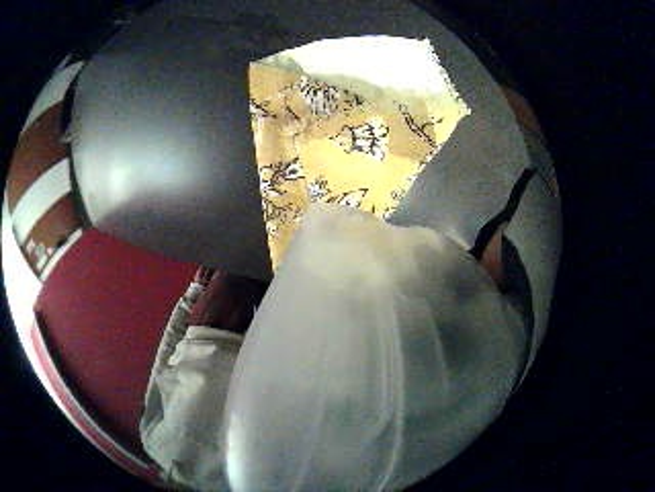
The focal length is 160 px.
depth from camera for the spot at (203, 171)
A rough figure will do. Approximately 206 mm.
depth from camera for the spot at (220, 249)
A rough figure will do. Approximately 303 mm.
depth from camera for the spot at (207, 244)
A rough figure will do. Approximately 300 mm.
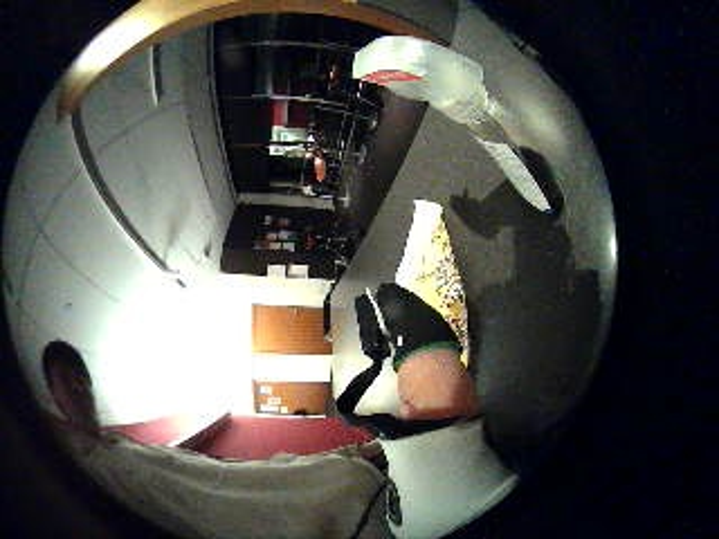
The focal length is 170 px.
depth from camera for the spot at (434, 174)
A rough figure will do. Approximately 291 mm.
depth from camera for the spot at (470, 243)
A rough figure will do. Approximately 218 mm.
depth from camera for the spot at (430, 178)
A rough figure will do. Approximately 305 mm.
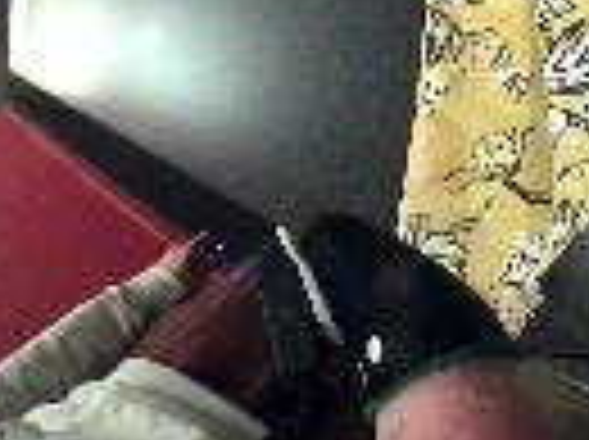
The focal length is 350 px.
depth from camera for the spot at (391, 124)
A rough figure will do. Approximately 235 mm.
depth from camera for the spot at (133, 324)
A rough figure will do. Approximately 487 mm.
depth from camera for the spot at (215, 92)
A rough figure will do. Approximately 290 mm.
